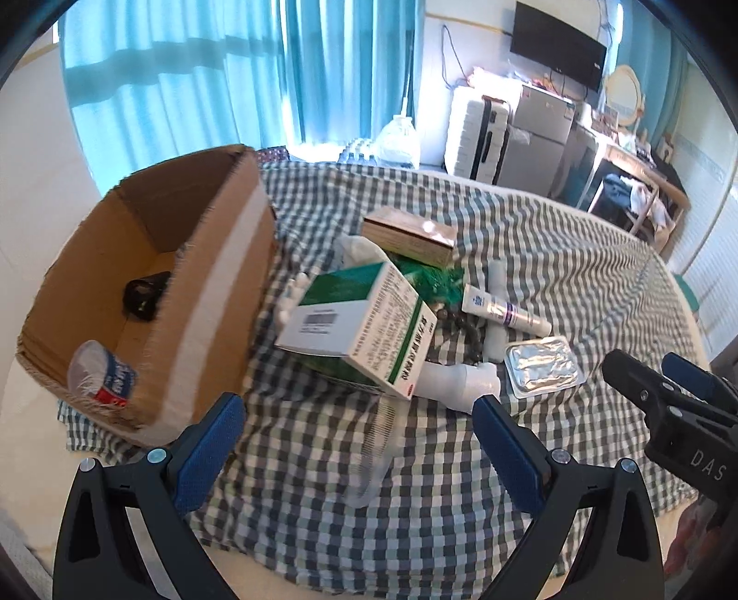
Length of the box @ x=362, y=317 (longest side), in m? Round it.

0.11 m

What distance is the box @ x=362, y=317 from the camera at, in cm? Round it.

18 cm

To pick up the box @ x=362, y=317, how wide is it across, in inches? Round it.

3 in

